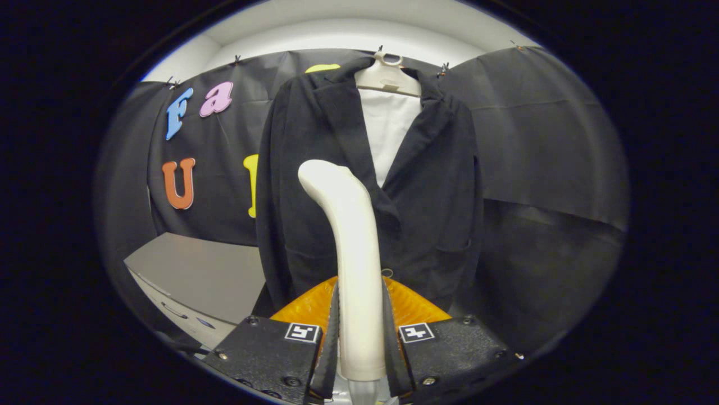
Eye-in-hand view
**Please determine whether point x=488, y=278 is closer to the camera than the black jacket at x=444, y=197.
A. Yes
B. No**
B.

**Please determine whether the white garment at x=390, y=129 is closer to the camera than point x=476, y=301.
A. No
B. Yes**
B.

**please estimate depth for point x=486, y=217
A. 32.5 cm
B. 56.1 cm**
B.

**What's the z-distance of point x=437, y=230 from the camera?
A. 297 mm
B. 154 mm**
A.

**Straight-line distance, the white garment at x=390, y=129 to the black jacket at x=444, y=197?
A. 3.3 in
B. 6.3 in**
B.

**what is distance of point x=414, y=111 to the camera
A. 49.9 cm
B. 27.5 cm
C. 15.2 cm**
B.

